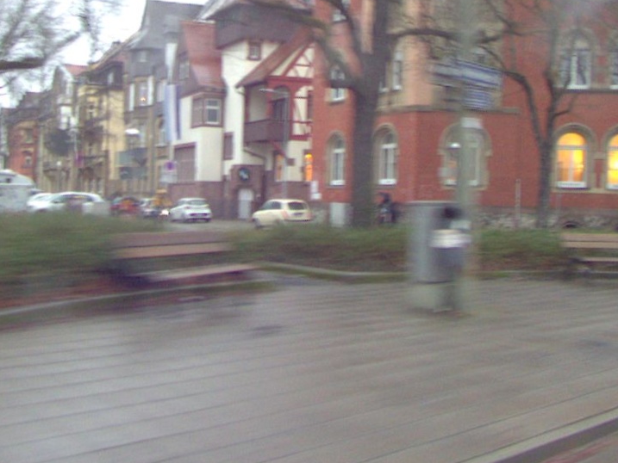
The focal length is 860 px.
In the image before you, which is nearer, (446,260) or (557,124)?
(446,260)

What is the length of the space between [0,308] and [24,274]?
78cm

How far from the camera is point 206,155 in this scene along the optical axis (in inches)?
2354

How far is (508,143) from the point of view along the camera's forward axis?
122 ft

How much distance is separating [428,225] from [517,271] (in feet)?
16.8

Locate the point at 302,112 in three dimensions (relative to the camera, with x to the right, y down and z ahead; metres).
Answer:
(-0.51, -7.36, 55.44)

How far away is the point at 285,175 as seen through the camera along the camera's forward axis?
55697 mm

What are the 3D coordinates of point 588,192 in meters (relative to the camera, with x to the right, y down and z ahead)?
(11.30, -1.61, 37.78)

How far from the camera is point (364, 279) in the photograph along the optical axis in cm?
1352

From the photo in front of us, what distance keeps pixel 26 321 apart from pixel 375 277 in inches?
269

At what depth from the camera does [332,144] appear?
43.7 metres

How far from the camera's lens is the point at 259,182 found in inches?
2284

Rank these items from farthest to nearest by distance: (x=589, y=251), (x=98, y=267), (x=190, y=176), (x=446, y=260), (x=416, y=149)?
(x=190, y=176), (x=416, y=149), (x=589, y=251), (x=446, y=260), (x=98, y=267)

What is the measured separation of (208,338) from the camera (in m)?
7.71

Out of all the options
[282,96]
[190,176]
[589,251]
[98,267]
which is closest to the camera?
[98,267]

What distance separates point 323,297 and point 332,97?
109 feet

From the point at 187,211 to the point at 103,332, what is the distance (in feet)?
146

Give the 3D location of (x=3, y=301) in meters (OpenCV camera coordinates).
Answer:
(-2.96, 0.66, 7.99)

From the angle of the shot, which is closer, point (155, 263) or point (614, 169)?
point (155, 263)

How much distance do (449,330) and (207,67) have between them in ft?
175

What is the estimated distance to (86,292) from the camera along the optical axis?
29.8ft

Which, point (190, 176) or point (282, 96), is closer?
point (282, 96)

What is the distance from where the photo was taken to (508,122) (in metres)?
37.3
